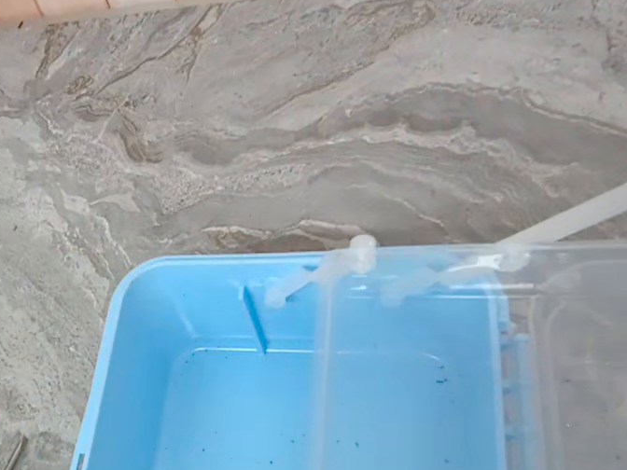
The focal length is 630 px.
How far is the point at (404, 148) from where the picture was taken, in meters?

about 0.394 m

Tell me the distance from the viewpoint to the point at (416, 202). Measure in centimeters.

about 37.2 cm

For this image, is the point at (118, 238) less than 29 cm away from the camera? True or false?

false

